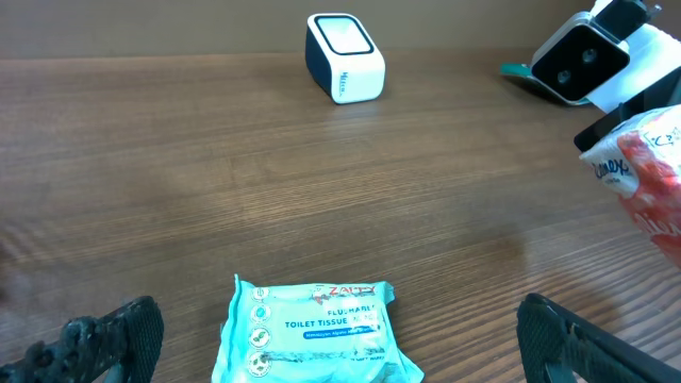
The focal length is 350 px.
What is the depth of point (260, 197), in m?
0.343
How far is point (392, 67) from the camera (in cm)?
62.5
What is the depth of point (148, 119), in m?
0.413
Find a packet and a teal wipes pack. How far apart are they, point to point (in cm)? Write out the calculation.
Packet: at (632, 159), depth ~ 13.1 cm
Teal wipes pack: at (309, 334), depth ~ 21.9 cm
Offset in the image plane ~ 16.8 cm
Depth offset = 21.9 - 13.1 = 8.8 cm
Total distance = sqrt(offset in the image plane**2 + depth offset**2) = sqrt(16.8**2 + 8.8**2) = 19.0 cm
